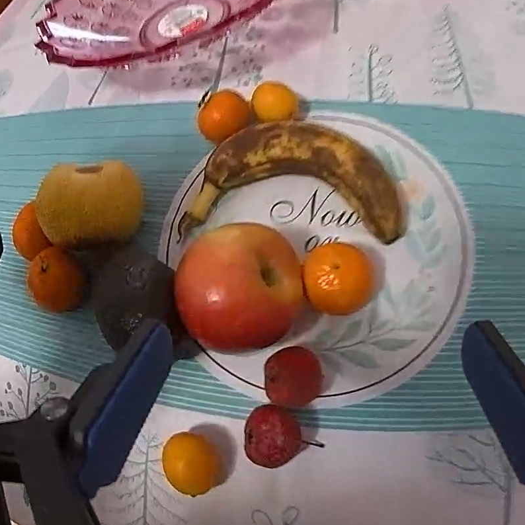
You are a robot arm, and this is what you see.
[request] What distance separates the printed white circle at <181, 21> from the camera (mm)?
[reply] About 366 millimeters from the camera.
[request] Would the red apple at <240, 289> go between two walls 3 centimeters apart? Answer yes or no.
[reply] no
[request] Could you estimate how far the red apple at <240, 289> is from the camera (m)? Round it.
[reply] That's 0.18 meters.
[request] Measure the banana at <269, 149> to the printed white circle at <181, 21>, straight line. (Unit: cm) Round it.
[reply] Best guess: 22 centimeters.
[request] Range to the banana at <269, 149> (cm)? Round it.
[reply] The banana at <269, 149> sits about 26 centimeters away.
